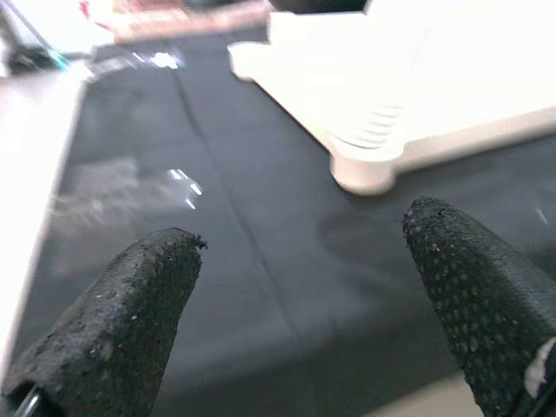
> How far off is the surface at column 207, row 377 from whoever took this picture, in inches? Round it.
7 inches.
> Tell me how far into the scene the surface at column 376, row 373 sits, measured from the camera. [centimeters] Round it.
22 centimeters.
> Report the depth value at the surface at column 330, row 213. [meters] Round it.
0.27 meters.
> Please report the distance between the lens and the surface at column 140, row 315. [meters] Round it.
0.07 meters.
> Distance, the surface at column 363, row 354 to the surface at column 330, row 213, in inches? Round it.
4 inches.
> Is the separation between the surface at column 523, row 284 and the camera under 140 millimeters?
Yep.
